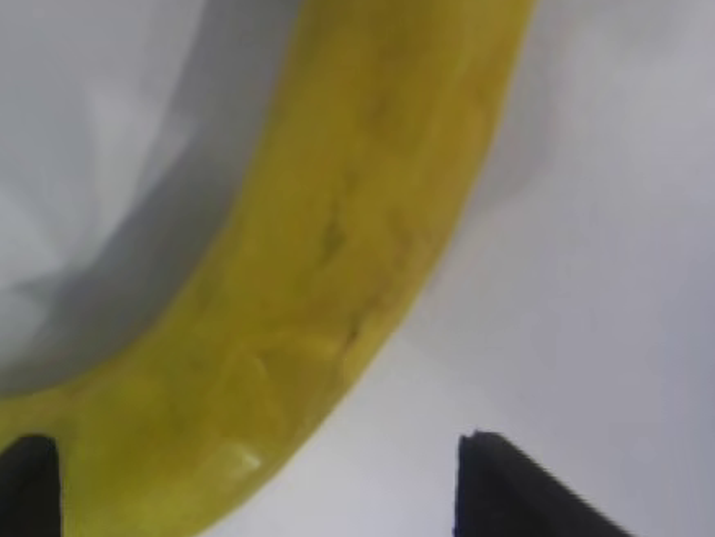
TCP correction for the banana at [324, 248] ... Right by 0.9 cm; up by 3.6 cm.
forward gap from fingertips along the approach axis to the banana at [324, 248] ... 0.8 cm.
